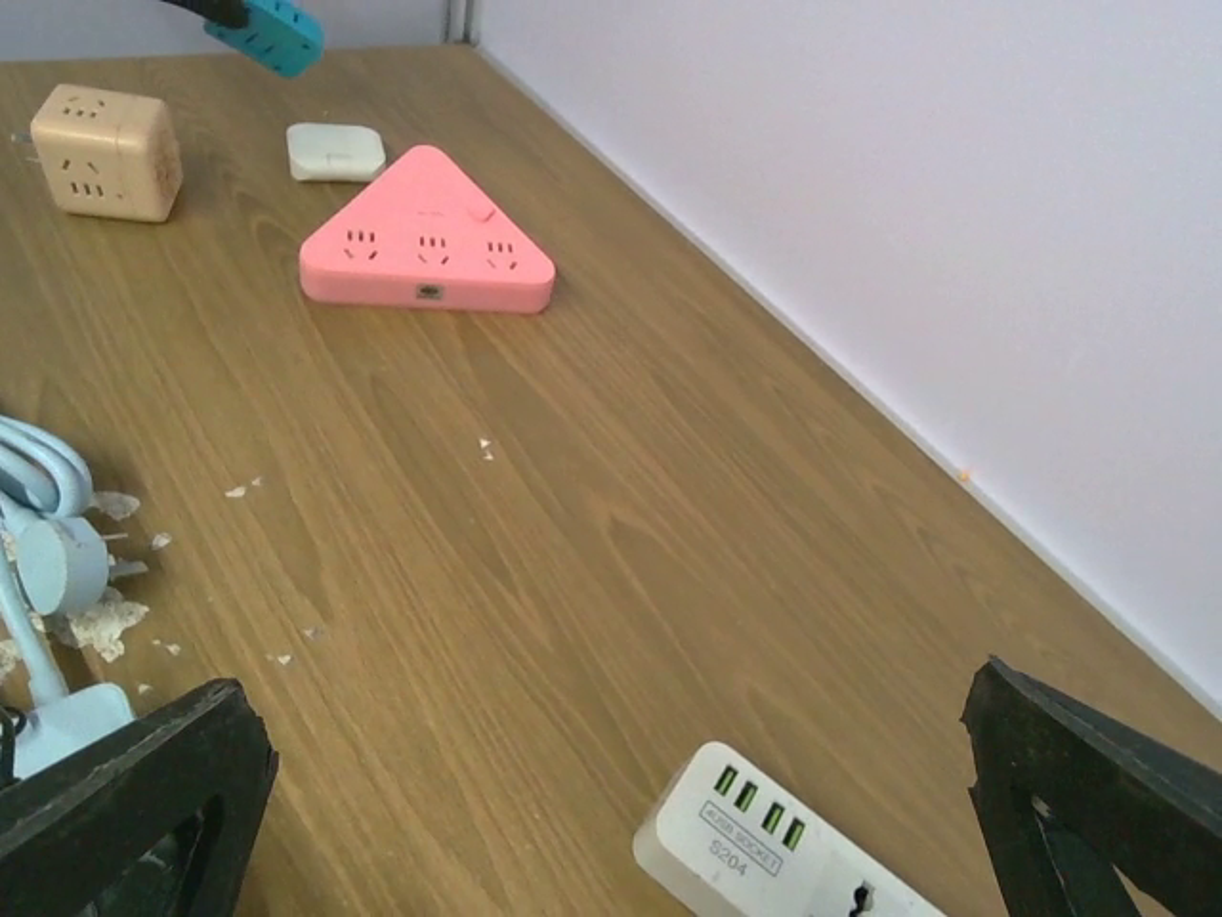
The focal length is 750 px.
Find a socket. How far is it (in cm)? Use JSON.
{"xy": [107, 144], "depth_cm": 41.0}
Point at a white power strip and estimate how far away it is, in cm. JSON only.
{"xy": [728, 841], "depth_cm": 27.3}
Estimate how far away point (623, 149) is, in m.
0.66
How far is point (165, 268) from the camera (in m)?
0.43
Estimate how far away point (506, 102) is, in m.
0.67
